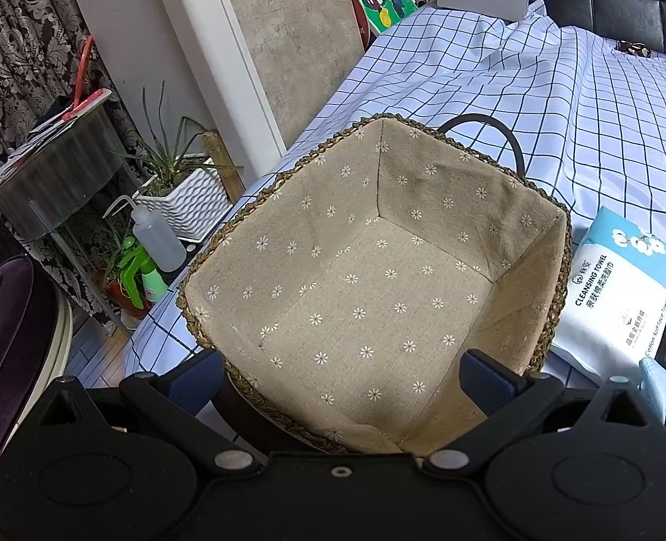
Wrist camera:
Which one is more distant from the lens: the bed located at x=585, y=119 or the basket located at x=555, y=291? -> the bed
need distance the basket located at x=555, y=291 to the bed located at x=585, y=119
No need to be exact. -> 0.36 m
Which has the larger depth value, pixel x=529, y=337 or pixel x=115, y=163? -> pixel x=115, y=163
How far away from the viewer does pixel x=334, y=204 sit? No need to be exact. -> 0.28 m
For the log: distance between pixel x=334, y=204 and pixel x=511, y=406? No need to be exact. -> 0.22 m
